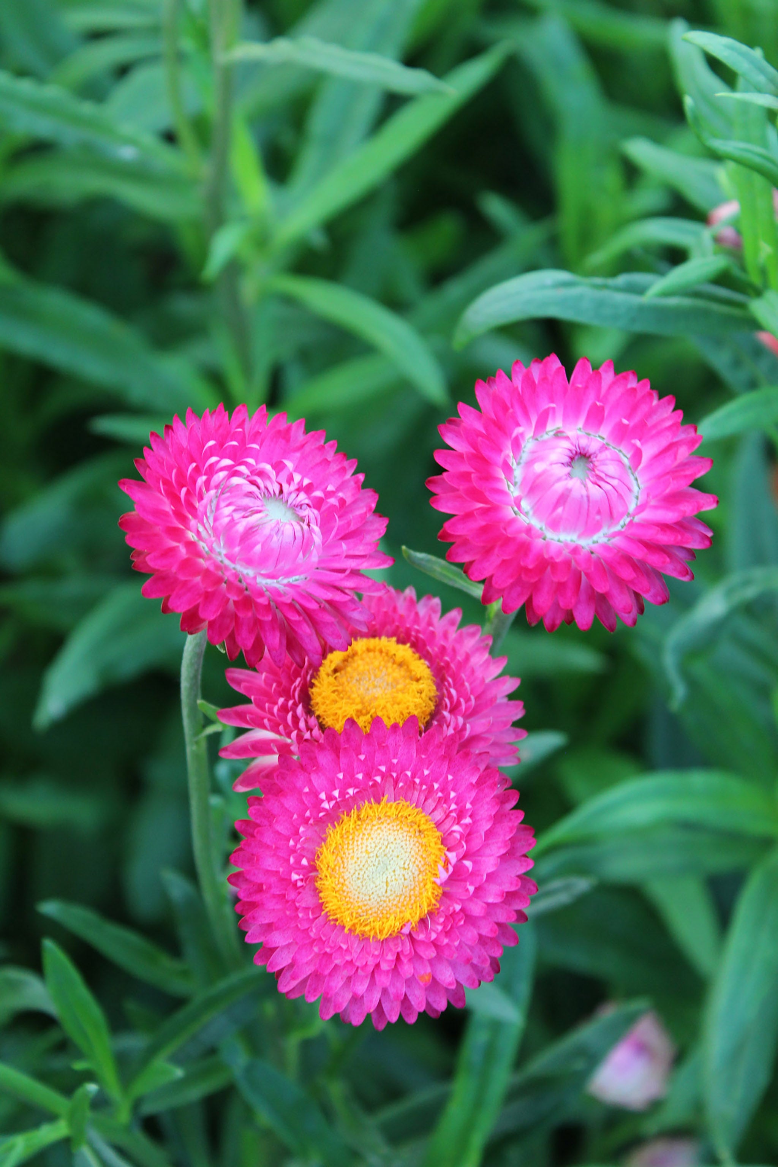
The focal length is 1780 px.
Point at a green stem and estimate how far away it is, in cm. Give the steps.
Location: (202, 799)
Edges: (188, 636), (230, 965)
Size in the image = sqrt((230 - 188)^2 + (965 - 636)^2) = 332 px
Real size ≈ 5.3 cm
Depth = focal length * real size / size in the image = 1780 * 5.3 / 332 = 28.4 cm
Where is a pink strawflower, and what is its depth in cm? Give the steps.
Location: (382, 873)
Edges: (298, 994), (466, 752)
Size in the image = sqrt((466 - 298)^2 + (994 - 752)^2) = 295 px
Real size ≈ 4.4 cm
Depth = focal length * real size / size in the image = 1780 * 4.4 / 295 = 26.5 cm
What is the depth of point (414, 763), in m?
0.27
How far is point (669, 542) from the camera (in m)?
0.26
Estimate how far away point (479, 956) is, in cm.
26.1
